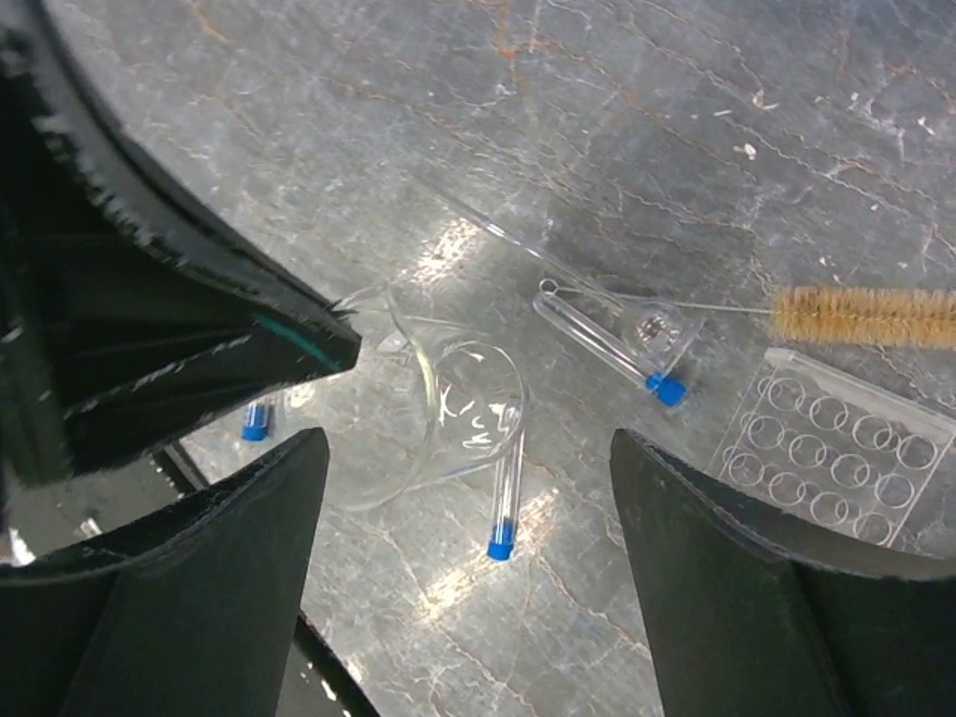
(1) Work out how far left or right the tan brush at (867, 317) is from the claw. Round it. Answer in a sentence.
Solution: The lateral move that lines the hand up with the tan brush at (867, 317) is 18 centimeters to the right.
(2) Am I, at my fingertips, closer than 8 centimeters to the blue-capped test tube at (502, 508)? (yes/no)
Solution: No.
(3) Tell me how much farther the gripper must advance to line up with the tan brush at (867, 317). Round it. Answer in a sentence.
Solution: Looking down the gripper's axis, the fingertips are behind the tan brush at (867, 317) by 10 centimeters.
